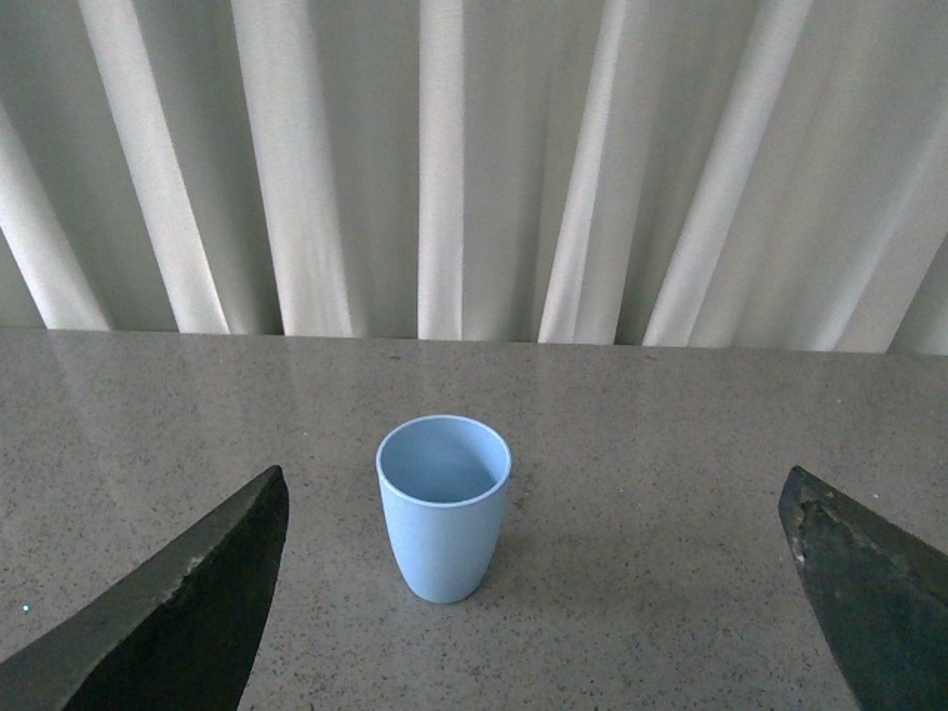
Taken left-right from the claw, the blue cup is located 3 cm to the left.
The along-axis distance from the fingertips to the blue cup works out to 23 cm.
